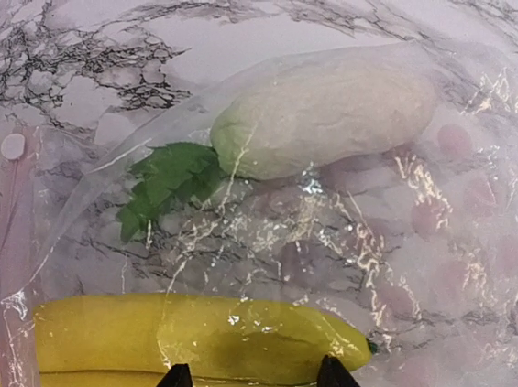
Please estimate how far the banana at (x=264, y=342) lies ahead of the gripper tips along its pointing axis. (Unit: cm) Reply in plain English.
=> 1.0 cm along the approach axis.
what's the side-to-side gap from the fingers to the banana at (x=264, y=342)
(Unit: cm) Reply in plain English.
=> 0.3 cm right, roughly.
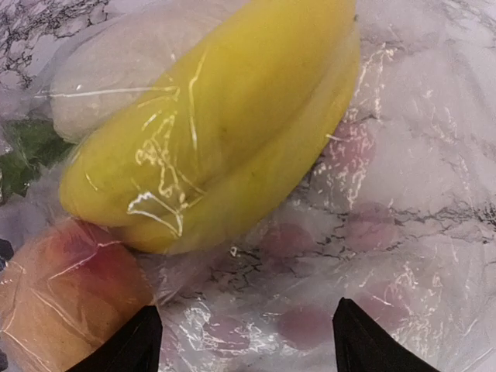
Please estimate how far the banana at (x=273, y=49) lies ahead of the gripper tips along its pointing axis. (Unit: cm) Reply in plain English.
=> 1.8 cm along the approach axis.
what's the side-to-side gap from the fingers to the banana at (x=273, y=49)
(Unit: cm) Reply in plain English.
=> 0.7 cm right, roughly.
